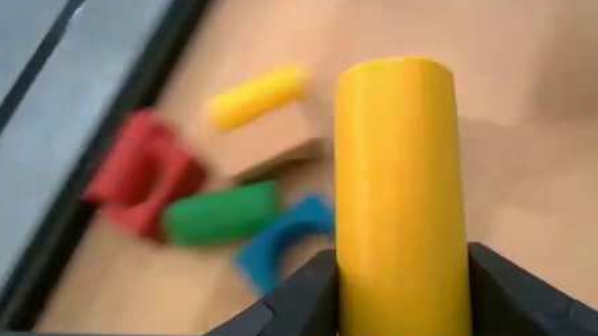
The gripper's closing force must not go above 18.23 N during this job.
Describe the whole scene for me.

A yellow cylinder is held upright between dark gripper fingers, close to the camera. Behind it, blurry red, green, blue, yellow and wood-coloured pieces lie on a light brown surface. A grey object with a black edge runs along the left side.

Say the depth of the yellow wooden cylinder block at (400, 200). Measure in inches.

Approximately 3.4 in

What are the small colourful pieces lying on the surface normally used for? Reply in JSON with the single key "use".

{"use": "building and play"}

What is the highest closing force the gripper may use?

The gripper may use at most 18.23 N.

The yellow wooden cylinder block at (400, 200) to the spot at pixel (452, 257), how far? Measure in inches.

Approximately 0.6 in

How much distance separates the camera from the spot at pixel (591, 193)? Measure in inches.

Approximately 8.9 in

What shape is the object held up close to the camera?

It is a cylinder with a flat end.

